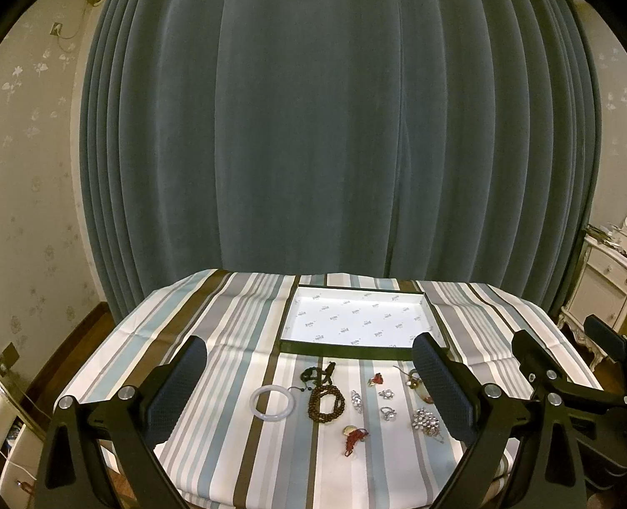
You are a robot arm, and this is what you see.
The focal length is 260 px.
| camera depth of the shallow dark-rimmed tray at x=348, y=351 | 43.5 cm |
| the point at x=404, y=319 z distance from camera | 55.4 cm |
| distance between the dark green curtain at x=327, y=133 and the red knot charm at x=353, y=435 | 84.4 cm |
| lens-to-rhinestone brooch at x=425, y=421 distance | 30.4 cm |
